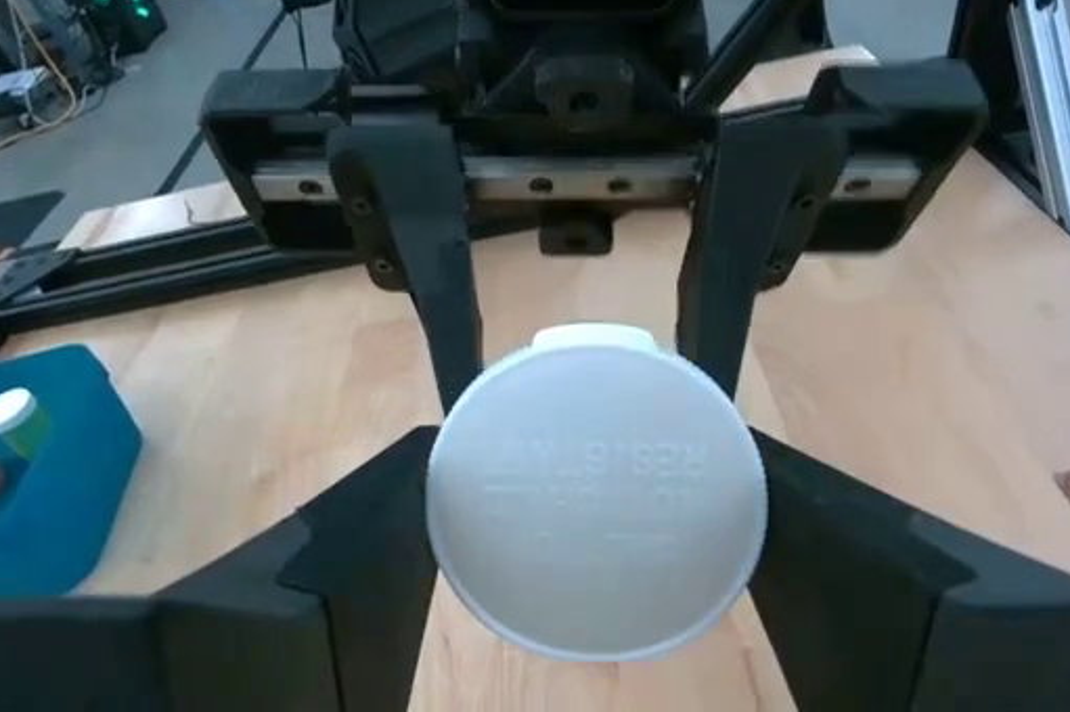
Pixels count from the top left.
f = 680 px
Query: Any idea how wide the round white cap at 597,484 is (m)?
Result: About 0.043m, judging by the image.
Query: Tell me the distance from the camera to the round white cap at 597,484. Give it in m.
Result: Close to 0.085m.
